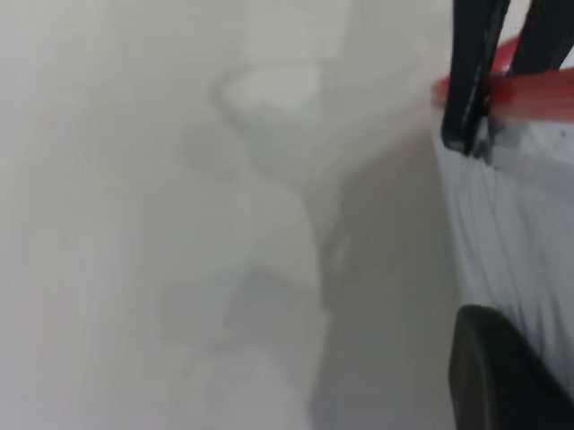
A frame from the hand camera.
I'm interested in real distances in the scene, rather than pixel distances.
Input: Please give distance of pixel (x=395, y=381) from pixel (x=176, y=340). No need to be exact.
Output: Somewhere around 10 cm.
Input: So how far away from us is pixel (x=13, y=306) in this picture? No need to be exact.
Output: It's roughly 25 cm from the lens.
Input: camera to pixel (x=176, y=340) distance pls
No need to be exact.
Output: 25 cm from the camera.
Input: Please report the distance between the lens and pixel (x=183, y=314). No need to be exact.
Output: I'd estimate 26 cm.
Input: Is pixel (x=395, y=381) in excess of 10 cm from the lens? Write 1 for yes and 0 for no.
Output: 1
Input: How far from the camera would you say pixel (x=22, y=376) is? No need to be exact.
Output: 24 cm or so.
